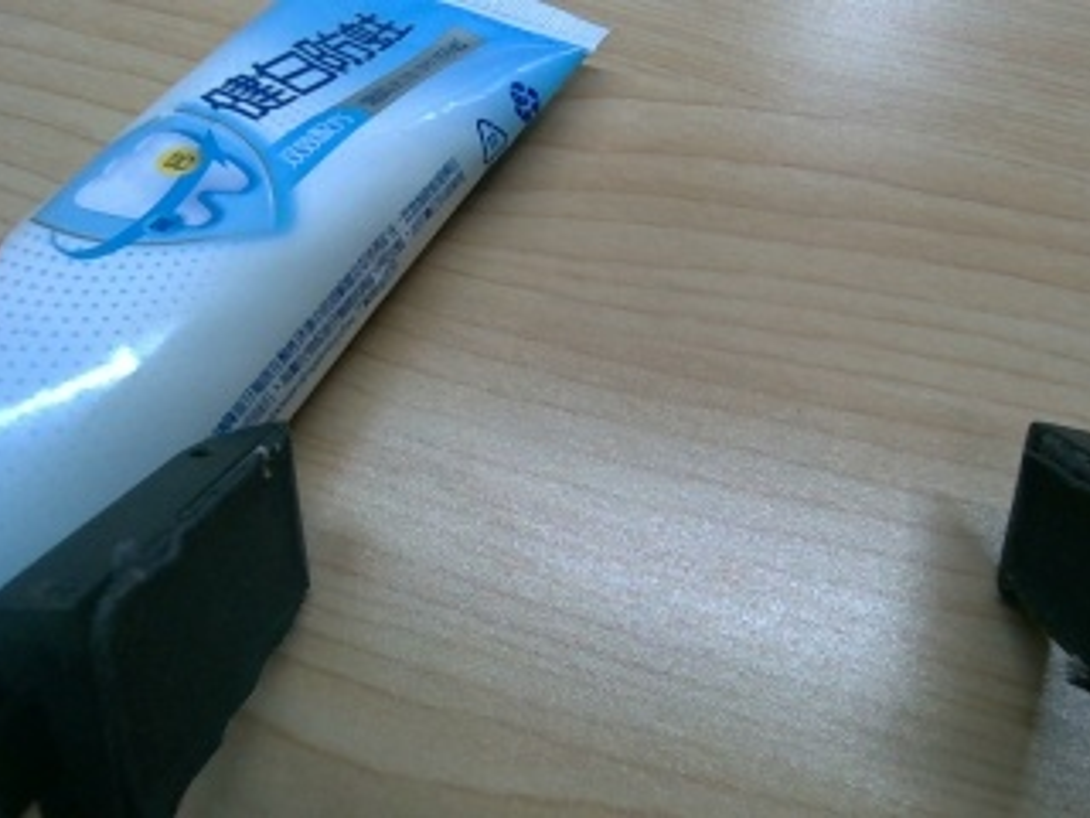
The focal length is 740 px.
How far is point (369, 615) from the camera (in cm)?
9.8
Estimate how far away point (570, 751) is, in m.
0.09
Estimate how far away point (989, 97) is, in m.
0.14
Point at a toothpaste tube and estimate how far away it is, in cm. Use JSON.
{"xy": [151, 318], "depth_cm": 8.6}
